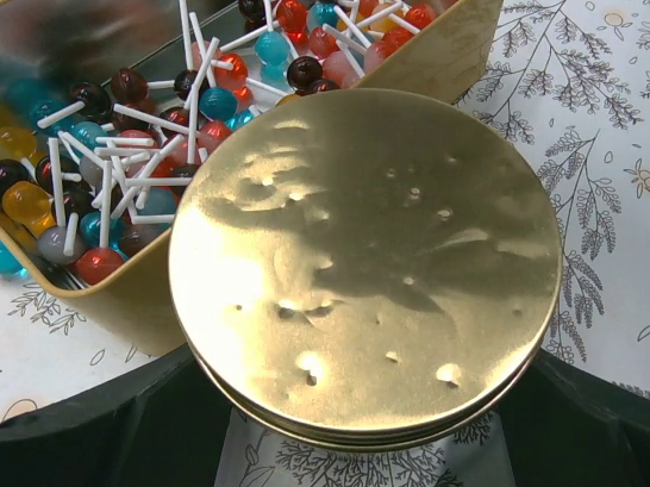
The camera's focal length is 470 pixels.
the gold tin at [367, 250] how wide
No need to be exact.
=> 8 cm
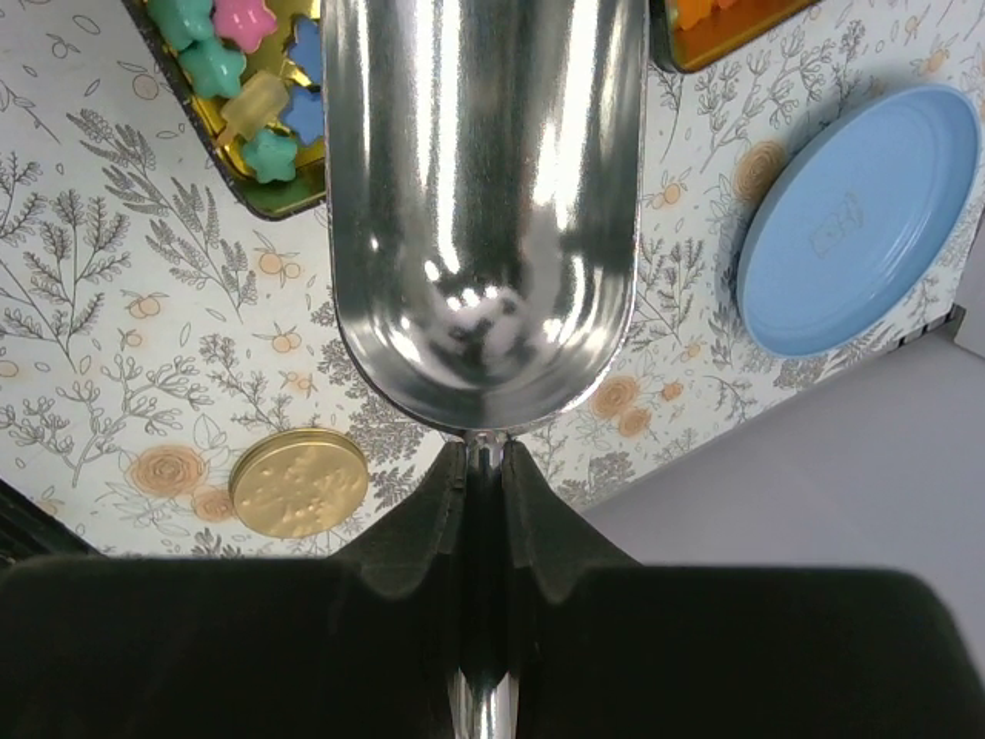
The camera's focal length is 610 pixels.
the round gold lid how wide
No need to be exact.
=> 8 cm
